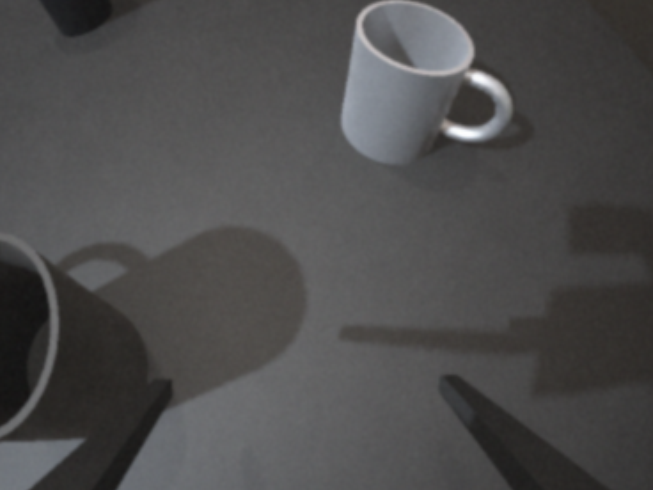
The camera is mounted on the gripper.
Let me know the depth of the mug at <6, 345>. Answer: Around 173 mm.
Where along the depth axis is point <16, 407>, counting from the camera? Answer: Around 162 mm.
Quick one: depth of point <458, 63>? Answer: Around 224 mm.
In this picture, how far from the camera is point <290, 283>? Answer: Around 231 mm.
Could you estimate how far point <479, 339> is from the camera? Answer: Around 228 mm.
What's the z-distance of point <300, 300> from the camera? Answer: Around 228 mm.
